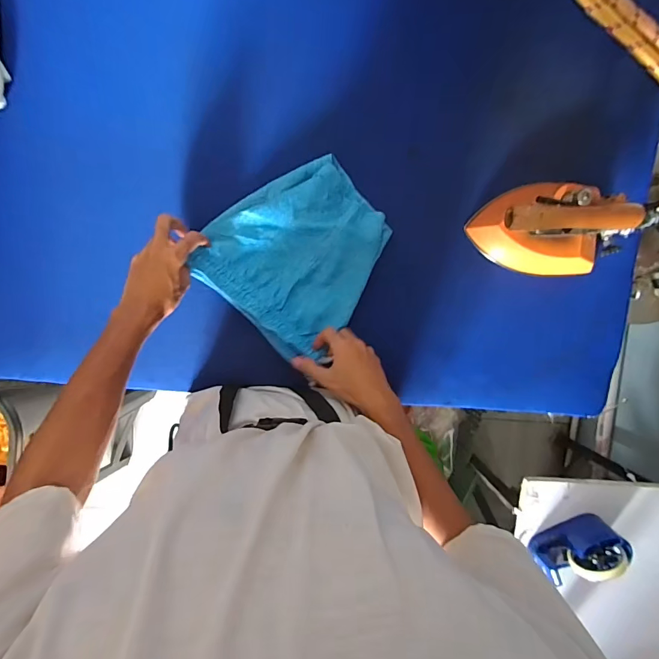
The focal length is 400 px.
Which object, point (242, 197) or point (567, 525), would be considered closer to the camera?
point (242, 197)

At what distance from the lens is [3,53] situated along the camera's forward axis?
579mm

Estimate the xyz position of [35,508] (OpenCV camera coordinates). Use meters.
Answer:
(-0.224, 0.138, 0.302)

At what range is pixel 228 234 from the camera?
0.59 metres

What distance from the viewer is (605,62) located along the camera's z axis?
58.1 cm

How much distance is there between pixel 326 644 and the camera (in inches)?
7.27

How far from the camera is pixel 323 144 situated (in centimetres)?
62.5

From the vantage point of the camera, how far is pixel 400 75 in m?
0.60

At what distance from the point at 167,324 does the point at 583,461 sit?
1399mm

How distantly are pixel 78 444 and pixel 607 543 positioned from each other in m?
0.84

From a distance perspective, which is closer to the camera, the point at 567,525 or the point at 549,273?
the point at 549,273

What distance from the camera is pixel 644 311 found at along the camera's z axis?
86.8 cm

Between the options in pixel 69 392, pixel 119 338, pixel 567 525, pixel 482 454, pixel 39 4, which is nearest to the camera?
pixel 69 392

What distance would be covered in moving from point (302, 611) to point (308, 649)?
0.02 metres

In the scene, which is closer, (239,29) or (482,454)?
(239,29)

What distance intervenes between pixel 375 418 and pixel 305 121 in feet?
1.45

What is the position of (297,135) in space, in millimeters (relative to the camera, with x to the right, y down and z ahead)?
(-46, -282, 623)

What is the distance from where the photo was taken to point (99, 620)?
0.20 meters

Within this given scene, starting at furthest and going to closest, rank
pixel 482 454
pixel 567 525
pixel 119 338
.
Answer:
pixel 482 454, pixel 567 525, pixel 119 338

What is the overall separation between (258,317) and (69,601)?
40.7 centimetres

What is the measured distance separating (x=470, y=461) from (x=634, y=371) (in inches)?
23.35

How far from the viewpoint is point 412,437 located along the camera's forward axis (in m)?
0.48

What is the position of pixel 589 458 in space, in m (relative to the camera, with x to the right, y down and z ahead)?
(0.874, 0.439, 1.312)
